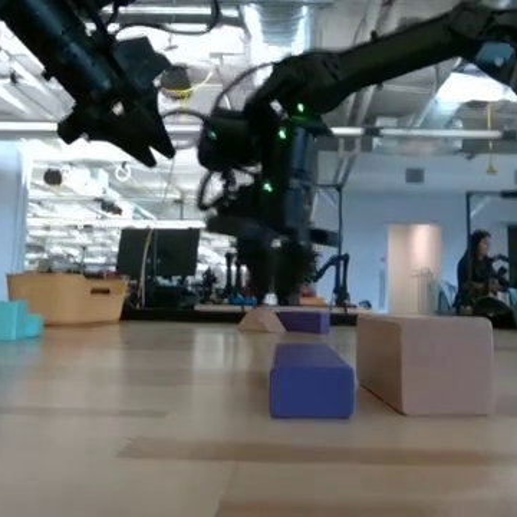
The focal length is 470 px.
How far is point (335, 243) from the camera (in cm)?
58.0
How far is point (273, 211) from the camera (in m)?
0.514
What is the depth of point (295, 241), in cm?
56.2
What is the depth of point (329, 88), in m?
0.502
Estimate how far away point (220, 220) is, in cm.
46.9
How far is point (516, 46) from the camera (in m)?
0.430
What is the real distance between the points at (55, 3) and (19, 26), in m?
0.041
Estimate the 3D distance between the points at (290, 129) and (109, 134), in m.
0.209
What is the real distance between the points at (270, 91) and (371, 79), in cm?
11.0
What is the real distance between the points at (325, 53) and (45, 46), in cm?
28.2
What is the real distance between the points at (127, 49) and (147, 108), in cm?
6.7
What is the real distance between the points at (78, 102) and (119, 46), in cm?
7.5
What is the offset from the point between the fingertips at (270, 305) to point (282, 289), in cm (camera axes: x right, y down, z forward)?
1.3, -1.7, 1.5
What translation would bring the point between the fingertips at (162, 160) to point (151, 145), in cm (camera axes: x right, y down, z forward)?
-0.3, -0.8, -3.7
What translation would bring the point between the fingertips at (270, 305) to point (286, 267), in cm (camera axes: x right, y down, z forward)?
1.8, -4.3, 1.7
